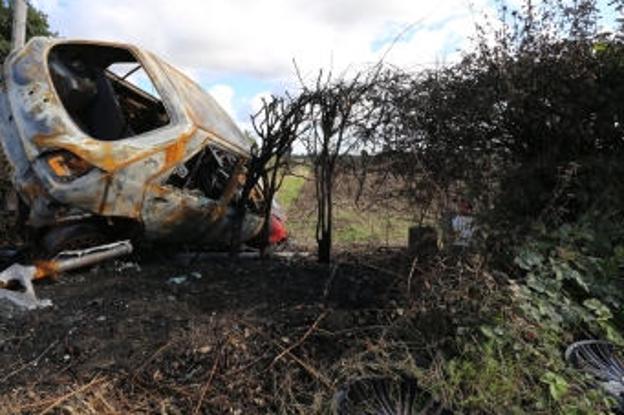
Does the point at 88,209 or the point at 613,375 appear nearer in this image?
the point at 613,375

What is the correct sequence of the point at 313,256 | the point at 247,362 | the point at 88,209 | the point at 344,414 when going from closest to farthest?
1. the point at 344,414
2. the point at 247,362
3. the point at 88,209
4. the point at 313,256

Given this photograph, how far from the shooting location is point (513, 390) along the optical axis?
2.35 meters

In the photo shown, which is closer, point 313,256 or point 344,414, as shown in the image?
point 344,414

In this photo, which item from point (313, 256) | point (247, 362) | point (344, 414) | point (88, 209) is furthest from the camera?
point (313, 256)

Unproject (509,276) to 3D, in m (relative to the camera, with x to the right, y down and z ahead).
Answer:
(1.21, 0.41, 3.00)

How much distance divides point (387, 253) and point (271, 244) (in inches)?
62.7

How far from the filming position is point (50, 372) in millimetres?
2448

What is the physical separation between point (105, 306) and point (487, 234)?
8.70ft

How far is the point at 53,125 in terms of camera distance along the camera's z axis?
9.88 ft

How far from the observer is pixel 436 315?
2714 mm

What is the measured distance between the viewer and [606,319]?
290 cm

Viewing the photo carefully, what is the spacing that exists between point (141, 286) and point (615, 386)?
3066 millimetres

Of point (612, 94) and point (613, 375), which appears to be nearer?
point (613, 375)

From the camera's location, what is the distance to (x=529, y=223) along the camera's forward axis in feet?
11.1

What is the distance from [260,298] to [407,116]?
6.16ft

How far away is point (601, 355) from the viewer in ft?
9.07

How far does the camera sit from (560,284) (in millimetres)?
2914

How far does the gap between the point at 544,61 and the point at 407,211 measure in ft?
5.28

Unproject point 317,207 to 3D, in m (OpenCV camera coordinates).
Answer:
(0.04, -0.03, 4.53)

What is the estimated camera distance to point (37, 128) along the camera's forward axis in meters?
2.99

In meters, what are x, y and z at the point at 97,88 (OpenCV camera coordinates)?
(-2.18, -1.22, 4.35)

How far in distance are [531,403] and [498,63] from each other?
8.27 feet
